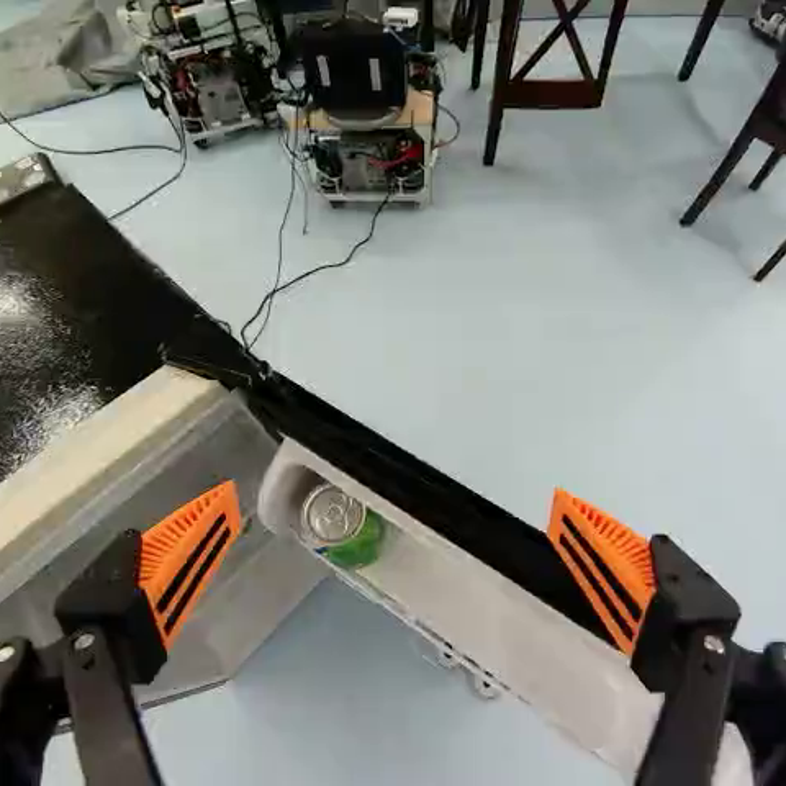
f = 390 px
What's the camera depth reading for the silver lid, in centimetres? Number only.
=> 31.9
Any idea how wide the silver lid is, in centimetres? Number only.
=> 5.0
